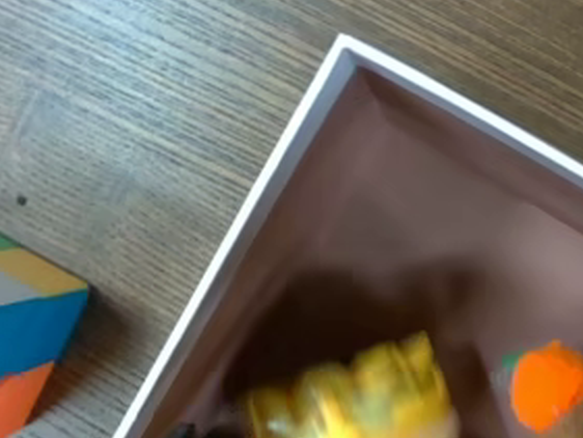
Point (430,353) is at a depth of 0.181 meters.
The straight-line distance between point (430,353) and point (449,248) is 0.031 meters.
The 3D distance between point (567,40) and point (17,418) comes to 0.190 meters.
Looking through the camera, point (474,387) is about 0.189 meters away.
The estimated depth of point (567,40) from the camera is 0.184 meters.
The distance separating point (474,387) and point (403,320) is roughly 0.028 meters.
